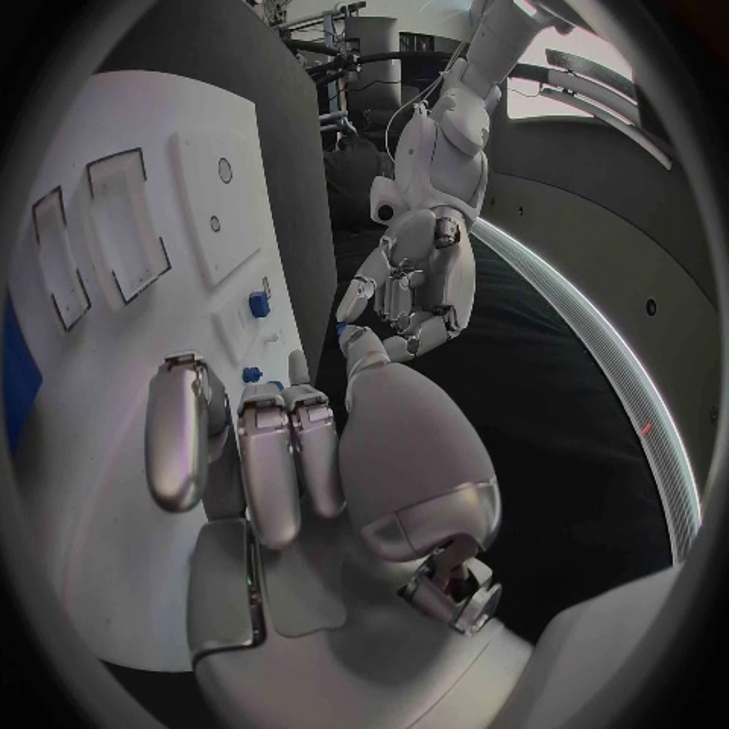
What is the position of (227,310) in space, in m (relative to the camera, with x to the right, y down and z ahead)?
(-0.126, -0.041, 0.168)

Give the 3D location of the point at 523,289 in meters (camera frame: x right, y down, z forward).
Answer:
(1.349, -0.492, 1.317)

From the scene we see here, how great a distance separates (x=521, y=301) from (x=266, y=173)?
5.526ft

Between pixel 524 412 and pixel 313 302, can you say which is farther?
pixel 524 412

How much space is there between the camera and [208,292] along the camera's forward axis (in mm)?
149

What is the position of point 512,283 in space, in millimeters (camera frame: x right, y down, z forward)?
(1296, -547, 1388)

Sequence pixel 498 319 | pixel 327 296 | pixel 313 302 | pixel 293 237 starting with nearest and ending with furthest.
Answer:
1. pixel 293 237
2. pixel 313 302
3. pixel 327 296
4. pixel 498 319

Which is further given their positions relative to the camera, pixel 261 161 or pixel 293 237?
pixel 293 237

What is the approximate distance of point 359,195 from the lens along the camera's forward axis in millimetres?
1197

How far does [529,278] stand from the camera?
1346 mm

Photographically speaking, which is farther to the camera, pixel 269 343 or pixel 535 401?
pixel 535 401

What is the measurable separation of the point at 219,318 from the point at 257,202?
14.3 centimetres

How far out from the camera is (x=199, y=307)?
5.46 inches

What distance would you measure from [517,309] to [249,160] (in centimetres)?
159.9

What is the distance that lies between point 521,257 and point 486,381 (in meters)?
1.323

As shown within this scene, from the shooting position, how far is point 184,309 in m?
0.122

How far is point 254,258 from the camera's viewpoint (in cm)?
21.7

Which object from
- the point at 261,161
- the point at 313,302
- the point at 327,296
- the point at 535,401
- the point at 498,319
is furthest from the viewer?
the point at 498,319

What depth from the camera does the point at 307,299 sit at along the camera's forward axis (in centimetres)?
44.7

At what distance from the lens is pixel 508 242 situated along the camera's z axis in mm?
1562

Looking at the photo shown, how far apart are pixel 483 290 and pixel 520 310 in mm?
304

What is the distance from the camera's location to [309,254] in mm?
449

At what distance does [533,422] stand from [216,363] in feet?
3.466
